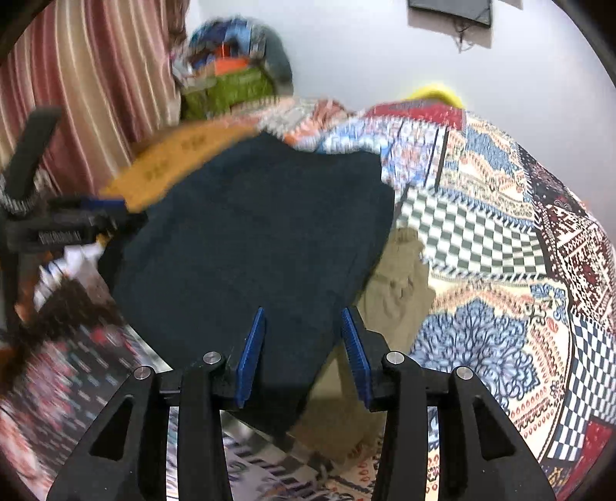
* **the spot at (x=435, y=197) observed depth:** 11.3 inches
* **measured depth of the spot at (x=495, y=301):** 6.3 inches
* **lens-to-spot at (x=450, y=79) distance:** 29.2 inches
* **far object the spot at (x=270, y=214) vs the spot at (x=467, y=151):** the spot at (x=467, y=151)
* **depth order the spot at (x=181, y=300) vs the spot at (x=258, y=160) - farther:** the spot at (x=258, y=160)
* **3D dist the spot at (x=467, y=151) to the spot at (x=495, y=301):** 10.9 inches
